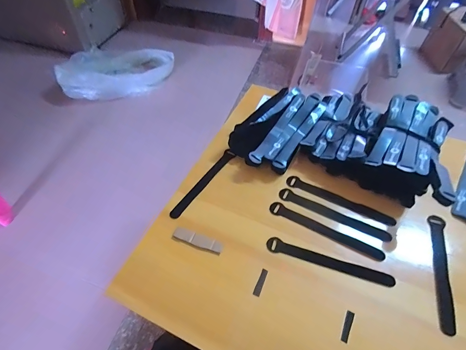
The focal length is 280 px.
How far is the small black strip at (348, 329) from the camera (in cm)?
39.4
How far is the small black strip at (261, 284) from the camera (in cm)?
42.8
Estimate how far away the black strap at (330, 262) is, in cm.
44.3
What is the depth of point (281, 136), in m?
0.554
